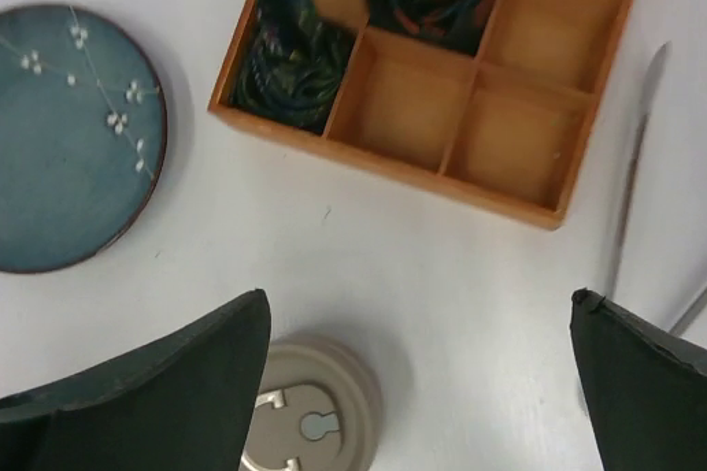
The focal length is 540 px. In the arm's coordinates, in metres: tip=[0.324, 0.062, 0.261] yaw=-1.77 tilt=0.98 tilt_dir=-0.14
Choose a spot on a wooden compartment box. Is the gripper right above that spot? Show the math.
Wooden compartment box: at (487, 129)
Going straight down, the gripper lands at: (449, 290)
Gap right in the image: about 0.030 m
Gap up in the image: about 0.120 m
Image right, in the arm's axes = (cos(yaw), sin(yaw)) = (cos(-1.77), sin(-1.77)) = (-0.198, -0.980)
Image up, in the arm's axes = (-sin(yaw), cos(yaw)) = (0.980, -0.198)
Move = gap right * image right + gap up * image up = 0.030 * (-0.198, -0.980) + 0.120 * (0.980, -0.198) = (0.112, -0.053) m
Target = tip + move = (0.324, 0.062) + (0.112, -0.053) = (0.436, 0.009) m
Distance to move = sqrt(0.112^2 + (-0.053)^2) = 0.124 m
Lined up (within 0.02 m)? 0.124 >= 0.02, so no
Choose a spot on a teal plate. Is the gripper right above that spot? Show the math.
Teal plate: at (76, 102)
Going straight down, the gripper lands at: (449, 290)
Gap right in the image: about -0.297 m
Gap up in the image: about 0.150 m
Image right, in the arm's axes = (cos(yaw), sin(yaw)) = (cos(-1.77), sin(-1.77)) = (-0.198, -0.980)
Image up, in the arm's axes = (-sin(yaw), cos(yaw)) = (0.980, -0.198)
Move = gap right * image right + gap up * image up = -0.297 * (-0.198, -0.980) + 0.150 * (0.980, -0.198) = (0.206, 0.261) m
Target = tip + move = (0.324, 0.062) + (0.206, 0.261) = (0.530, 0.323) m
Distance to move = sqrt(0.206^2 + 0.261^2) = 0.333 m
Lined up (within 0.02 m)? 0.333 >= 0.02, so no
